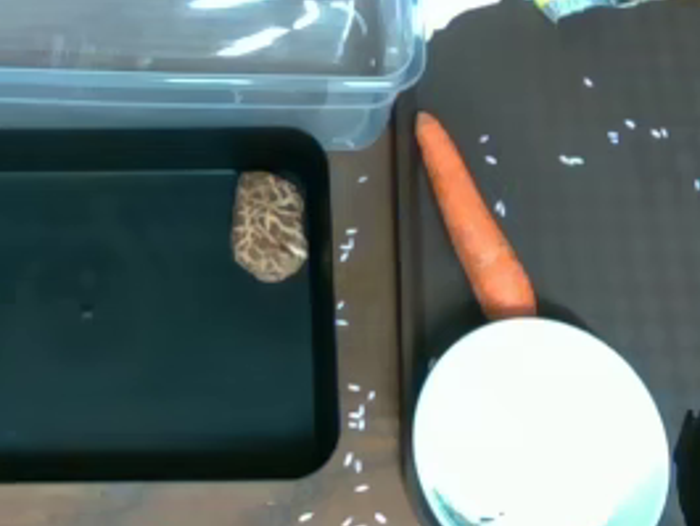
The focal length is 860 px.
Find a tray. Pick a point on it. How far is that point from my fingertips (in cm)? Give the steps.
Where the fingertips would meet: at (266, 450), depth ~ 9.5 cm
Tray: at (48, 342), depth ~ 46.8 cm
Forward = object depth - fingertip depth = 46.8 - 9.5 = 37.3 cm
Right of the fingertips ~ -12.3 cm
Down from the fingertips ~ 7.3 cm
Straight-line distance = sqrt(forward**2 + right**2 + down**2) = sqrt(37.3**2 + (-12.3)**2 + 7.3**2) = 39.9 cm
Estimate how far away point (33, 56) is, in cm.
54.5
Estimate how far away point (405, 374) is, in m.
0.461
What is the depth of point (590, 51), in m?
0.548
